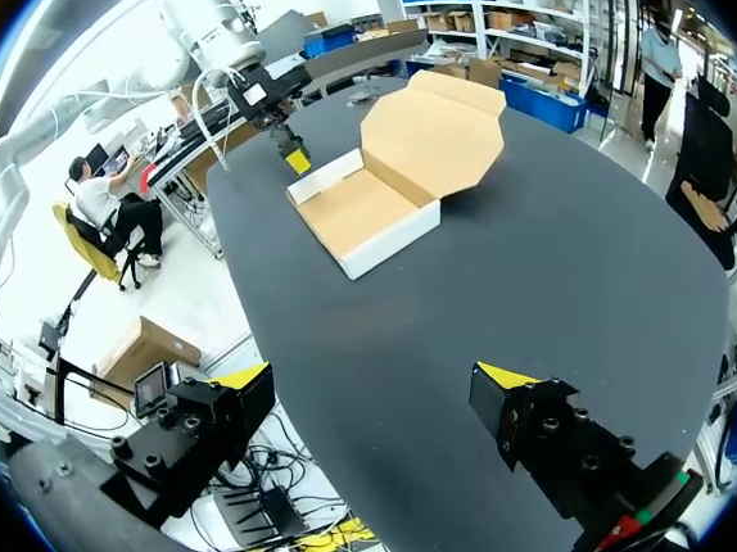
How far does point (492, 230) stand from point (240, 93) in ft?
1.311

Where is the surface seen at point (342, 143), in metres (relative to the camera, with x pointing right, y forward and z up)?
(-0.058, 0.529, 0.284)

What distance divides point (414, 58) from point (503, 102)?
3.169 meters

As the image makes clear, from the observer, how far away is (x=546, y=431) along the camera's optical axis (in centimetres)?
5.4

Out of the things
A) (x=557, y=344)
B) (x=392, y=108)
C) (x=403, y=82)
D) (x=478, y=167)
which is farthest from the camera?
(x=403, y=82)

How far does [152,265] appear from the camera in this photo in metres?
1.806

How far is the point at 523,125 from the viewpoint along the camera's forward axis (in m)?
0.446

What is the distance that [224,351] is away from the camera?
1.155 metres

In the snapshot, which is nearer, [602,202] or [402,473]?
[402,473]

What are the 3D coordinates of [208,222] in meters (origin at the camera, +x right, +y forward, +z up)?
(-1.045, 1.523, 0.346)

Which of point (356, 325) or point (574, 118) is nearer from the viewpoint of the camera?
point (356, 325)

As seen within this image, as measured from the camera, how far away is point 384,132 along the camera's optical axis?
1.304ft

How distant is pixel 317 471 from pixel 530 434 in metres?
0.959

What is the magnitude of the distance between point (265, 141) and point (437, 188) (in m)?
0.568

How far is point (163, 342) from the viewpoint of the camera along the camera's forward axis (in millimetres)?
962

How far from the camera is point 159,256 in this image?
6.178 feet

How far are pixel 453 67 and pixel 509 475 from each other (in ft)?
8.070

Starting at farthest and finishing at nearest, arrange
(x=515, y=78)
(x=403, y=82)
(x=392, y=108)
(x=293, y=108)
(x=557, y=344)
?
(x=515, y=78)
(x=293, y=108)
(x=403, y=82)
(x=392, y=108)
(x=557, y=344)

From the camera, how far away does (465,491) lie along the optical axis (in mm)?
175

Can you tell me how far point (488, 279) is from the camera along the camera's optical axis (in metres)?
0.286

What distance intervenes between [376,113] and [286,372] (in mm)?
429

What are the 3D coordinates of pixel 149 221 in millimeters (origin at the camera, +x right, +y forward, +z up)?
(-2039, 1867, 503)

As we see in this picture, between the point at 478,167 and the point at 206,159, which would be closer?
the point at 478,167
